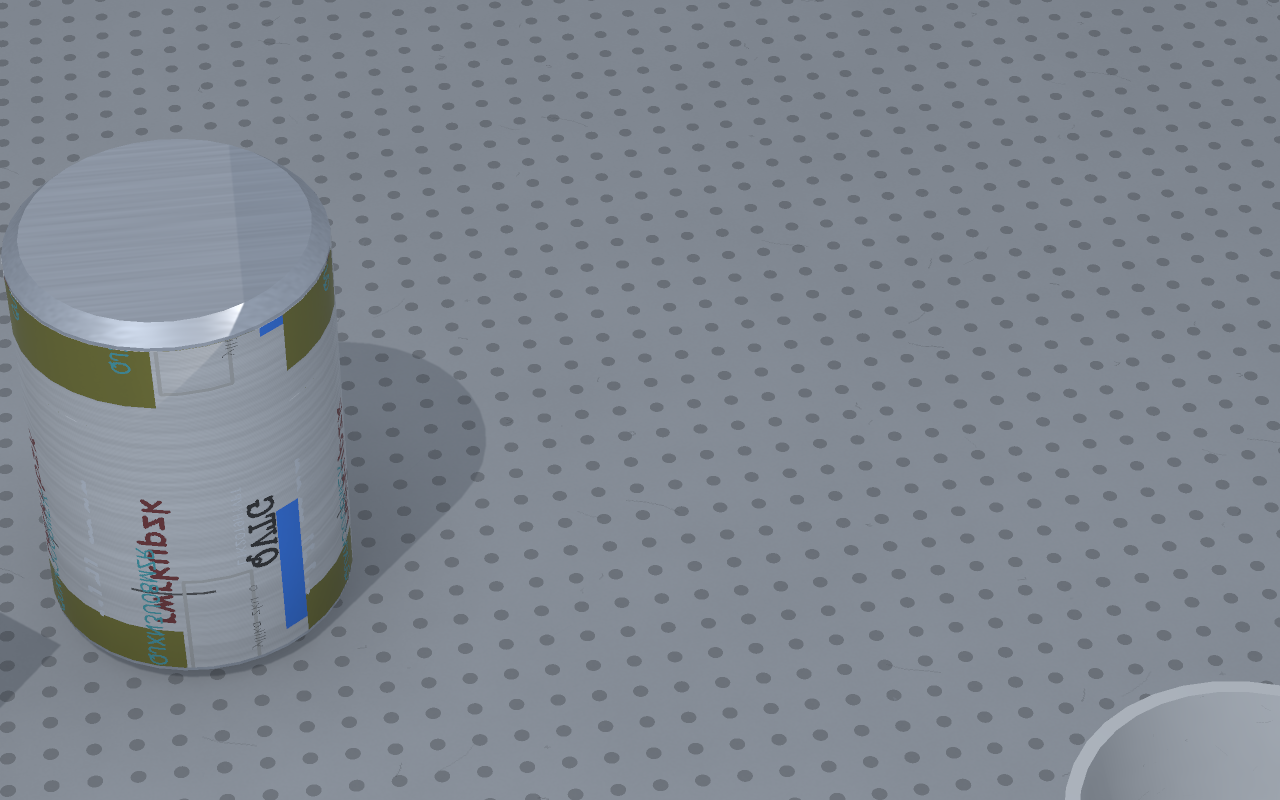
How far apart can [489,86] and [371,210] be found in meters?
0.07

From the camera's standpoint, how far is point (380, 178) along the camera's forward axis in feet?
2.93

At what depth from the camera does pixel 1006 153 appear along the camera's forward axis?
90.7 cm

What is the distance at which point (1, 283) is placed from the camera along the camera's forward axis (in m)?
0.86

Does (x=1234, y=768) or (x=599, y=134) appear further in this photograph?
(x=599, y=134)

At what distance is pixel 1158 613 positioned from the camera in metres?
0.77

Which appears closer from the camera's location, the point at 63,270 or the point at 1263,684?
the point at 1263,684

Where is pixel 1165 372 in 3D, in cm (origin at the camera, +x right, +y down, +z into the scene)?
(14.1, -0.7, 83.6)

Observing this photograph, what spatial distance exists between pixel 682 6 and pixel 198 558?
310 millimetres

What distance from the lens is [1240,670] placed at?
2.475ft

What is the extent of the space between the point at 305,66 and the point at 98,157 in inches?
8.67

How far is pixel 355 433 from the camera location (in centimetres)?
81.3

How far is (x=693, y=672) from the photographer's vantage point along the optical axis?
29.59 inches

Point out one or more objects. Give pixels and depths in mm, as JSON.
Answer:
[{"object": "can", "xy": [183, 400], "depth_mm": 687}]

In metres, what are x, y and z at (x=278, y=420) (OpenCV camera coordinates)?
(-0.082, 0.005, 0.704)

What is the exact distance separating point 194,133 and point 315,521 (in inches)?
8.29

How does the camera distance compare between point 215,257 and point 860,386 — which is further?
point 860,386

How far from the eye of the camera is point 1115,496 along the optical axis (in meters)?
0.80
